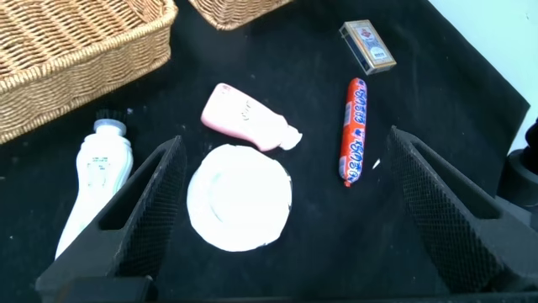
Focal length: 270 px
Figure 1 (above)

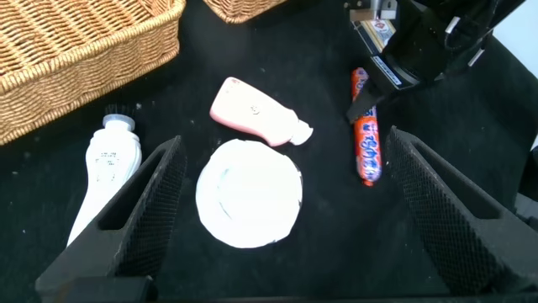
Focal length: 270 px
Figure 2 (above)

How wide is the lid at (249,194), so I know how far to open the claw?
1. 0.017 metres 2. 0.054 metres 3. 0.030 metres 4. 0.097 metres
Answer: 4.
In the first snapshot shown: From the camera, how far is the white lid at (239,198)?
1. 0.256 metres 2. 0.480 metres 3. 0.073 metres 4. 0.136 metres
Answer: 1.
